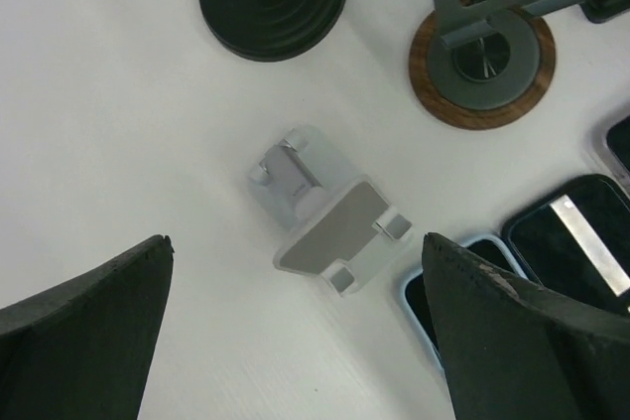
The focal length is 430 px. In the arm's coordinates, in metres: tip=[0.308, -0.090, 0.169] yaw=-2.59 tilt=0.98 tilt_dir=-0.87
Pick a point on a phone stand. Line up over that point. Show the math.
Phone stand: at (348, 238)
Spot straight below the gripper: (329, 238)
Gap right in the picture ≈ 0.007 m
Gap up in the picture ≈ -0.002 m
Picture right, in the arm's axes = (cos(yaw), sin(yaw)) = (cos(-2.59), sin(-2.59)) = (-0.852, -0.524)
Picture up, in the arm's axes = (-sin(yaw), cos(yaw)) = (0.524, -0.852)
Move = gap right × picture right + gap up × picture up = 0.007 × (-0.852, -0.524) + (-0.002) × (0.524, -0.852) = (-0.007, -0.002) m
New position = tip + move = (0.308, -0.090) + (-0.007, -0.002) = (0.301, -0.092) m
Length of the move = √((-0.007)² + (-0.002)²) = 0.007 m
Lined up to begin with (within 0.02 m)? 0.007 < 0.02, so yes
